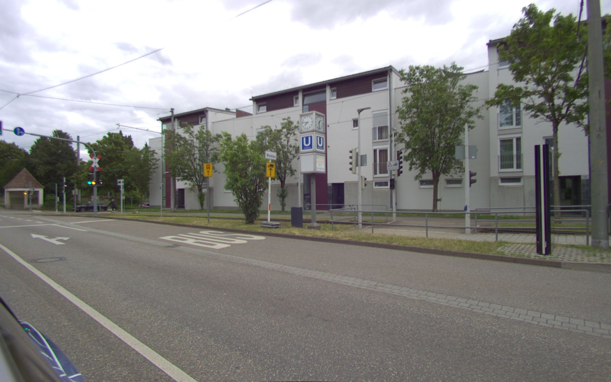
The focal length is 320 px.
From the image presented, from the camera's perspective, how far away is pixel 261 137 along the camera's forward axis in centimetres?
2777

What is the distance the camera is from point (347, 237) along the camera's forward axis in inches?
387

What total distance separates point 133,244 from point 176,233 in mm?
2691

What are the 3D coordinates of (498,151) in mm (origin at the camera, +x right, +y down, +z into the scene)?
(12814, -2402, 20595)

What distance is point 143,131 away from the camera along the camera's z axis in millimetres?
30581

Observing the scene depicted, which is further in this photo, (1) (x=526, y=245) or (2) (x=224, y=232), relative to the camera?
(2) (x=224, y=232)

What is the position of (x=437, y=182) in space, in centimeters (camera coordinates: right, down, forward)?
(900, -45, 2099)

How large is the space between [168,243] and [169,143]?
2367 centimetres

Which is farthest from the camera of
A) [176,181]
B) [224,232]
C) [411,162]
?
[176,181]

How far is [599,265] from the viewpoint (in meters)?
5.82

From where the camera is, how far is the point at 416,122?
19512 millimetres

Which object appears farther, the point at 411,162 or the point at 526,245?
the point at 411,162

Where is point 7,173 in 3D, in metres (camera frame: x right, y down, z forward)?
(-45.83, -2.45, 49.54)

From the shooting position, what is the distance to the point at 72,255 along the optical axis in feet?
28.3

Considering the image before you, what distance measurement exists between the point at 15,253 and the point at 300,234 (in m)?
8.22

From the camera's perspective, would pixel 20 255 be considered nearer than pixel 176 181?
Yes

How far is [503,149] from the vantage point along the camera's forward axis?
20.8m

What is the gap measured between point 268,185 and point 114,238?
6.35 meters

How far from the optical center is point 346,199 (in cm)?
3161

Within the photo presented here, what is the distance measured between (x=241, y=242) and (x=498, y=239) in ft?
27.1

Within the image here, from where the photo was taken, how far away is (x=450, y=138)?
18603 millimetres

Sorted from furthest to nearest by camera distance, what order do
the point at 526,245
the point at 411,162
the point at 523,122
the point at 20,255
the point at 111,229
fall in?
the point at 411,162, the point at 523,122, the point at 111,229, the point at 20,255, the point at 526,245

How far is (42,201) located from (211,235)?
169 ft
